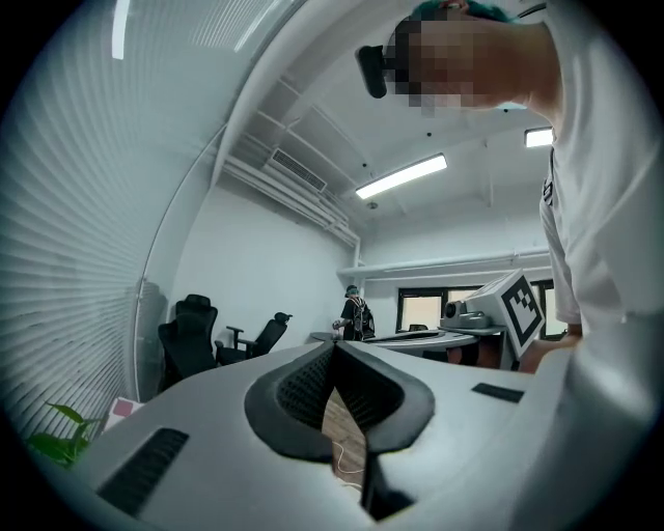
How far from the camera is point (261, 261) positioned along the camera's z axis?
234.2 centimetres

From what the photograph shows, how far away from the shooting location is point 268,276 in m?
2.40

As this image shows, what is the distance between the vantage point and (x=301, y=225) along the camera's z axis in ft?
9.72

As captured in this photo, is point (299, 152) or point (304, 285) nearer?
point (299, 152)

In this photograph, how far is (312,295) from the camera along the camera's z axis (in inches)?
118.64

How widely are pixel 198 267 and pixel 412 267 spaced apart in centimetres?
314.9

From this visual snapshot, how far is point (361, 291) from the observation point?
3.40 meters

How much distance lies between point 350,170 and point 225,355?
3284 mm

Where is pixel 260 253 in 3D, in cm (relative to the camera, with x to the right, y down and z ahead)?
(-115.7, -17.9, 234.1)

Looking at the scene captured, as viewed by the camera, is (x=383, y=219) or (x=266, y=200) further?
(x=383, y=219)

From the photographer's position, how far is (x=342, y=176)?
2590 mm

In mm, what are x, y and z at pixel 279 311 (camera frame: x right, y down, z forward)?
(-905, 788, 2470)

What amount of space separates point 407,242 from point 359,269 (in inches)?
44.34

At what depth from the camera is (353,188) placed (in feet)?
8.97

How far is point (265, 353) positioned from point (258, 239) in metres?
1.68

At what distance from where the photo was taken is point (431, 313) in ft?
8.76

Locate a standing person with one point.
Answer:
(355, 310)

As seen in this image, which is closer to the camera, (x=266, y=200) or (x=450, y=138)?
(x=450, y=138)
